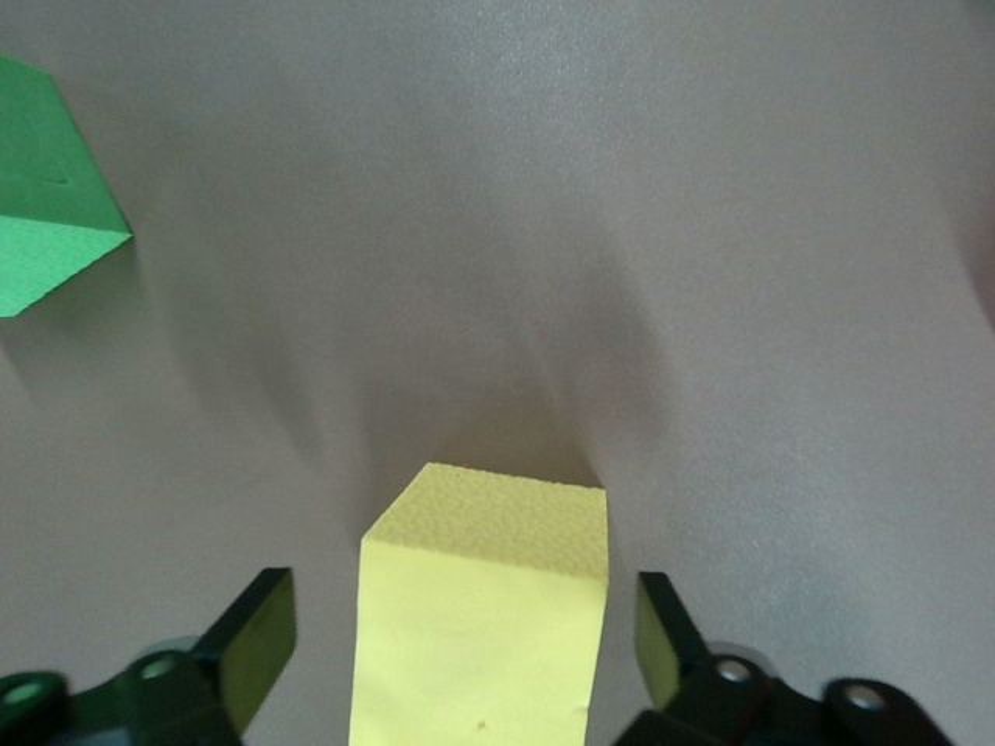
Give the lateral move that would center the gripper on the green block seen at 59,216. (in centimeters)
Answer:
left 12.3
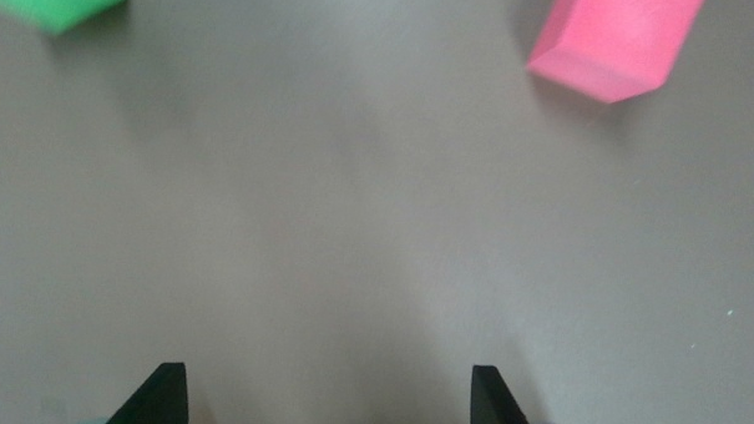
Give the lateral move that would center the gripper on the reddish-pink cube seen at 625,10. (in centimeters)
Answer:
right 15.3
